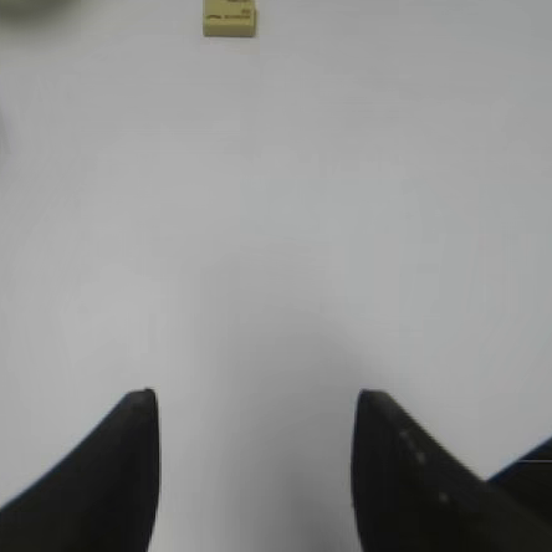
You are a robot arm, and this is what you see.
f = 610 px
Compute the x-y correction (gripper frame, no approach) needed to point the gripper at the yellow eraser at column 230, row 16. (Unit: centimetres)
Move the gripper 1.0 centimetres to the left and 8.3 centimetres up.
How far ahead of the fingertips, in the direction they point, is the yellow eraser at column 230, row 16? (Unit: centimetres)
I'd say 30.1 centimetres.
